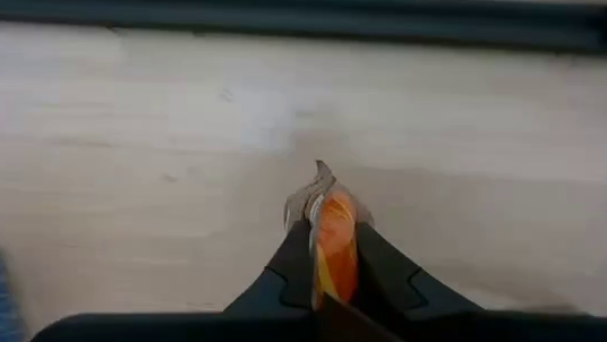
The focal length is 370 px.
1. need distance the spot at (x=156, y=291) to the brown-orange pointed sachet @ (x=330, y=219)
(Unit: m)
Approx. 0.152 m
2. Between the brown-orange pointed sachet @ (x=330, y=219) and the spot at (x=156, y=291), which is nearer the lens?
The brown-orange pointed sachet @ (x=330, y=219)
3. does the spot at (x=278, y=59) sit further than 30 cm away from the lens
No
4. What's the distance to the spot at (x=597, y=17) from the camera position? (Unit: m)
Approx. 0.166 m
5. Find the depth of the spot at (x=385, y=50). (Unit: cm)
Approx. 18.7 cm
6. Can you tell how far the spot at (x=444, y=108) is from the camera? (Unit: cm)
Approx. 18.8 cm
